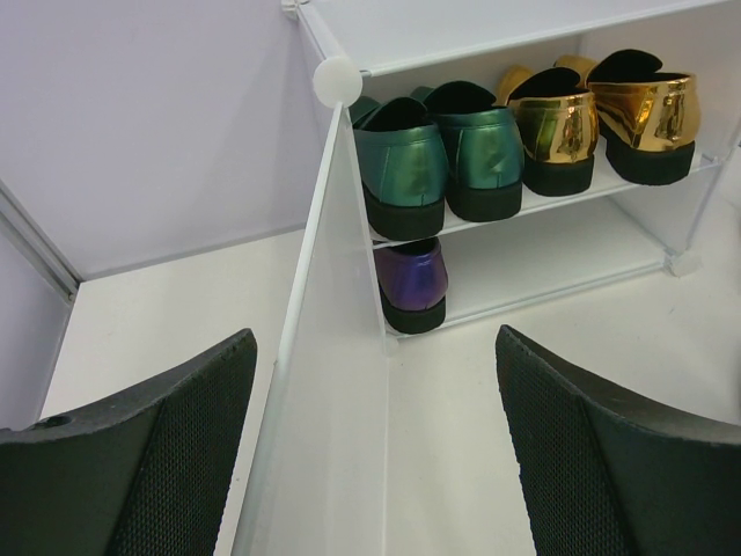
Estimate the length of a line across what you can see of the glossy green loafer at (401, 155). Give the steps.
True size ≈ 13.9 cm
Opposite edges: (392, 99), (415, 239)
Size in pixels = √((415 − 392)² + (239 − 99)²) = 142 px
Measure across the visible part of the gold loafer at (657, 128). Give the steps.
True size ≈ 15.4 cm
Opposite edges: (615, 52), (684, 176)
Size in pixels = √((684 − 615)² + (176 − 52)²) = 142 px
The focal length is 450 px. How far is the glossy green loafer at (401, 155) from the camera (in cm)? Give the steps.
Distance = focal length × true size / size in pixels = 450 × 13.9 / 142 = 44.0 cm
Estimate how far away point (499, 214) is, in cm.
45.4
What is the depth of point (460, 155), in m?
0.434
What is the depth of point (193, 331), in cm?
62.0
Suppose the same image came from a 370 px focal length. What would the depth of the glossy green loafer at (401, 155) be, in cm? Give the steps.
Distance = focal length × true size / size in pixels = 370 × 13.9 / 142 = 36.2 cm
